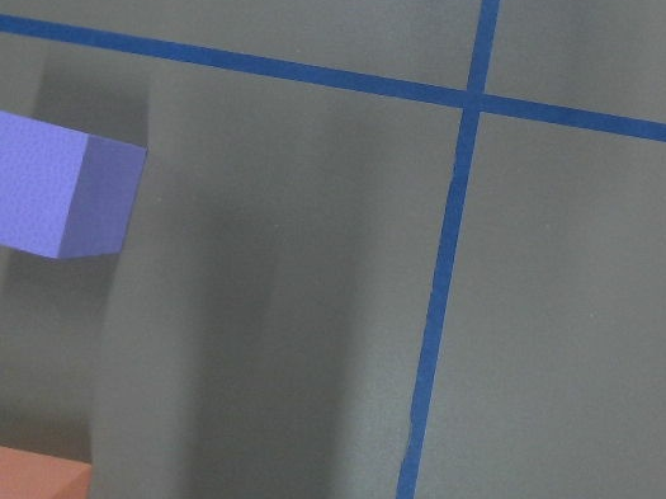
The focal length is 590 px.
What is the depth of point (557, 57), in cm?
33.3
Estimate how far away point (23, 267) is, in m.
0.332
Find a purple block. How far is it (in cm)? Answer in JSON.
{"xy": [69, 182], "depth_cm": 27.2}
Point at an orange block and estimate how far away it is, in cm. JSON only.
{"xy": [34, 480], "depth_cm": 30.2}
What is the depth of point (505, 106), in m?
0.332
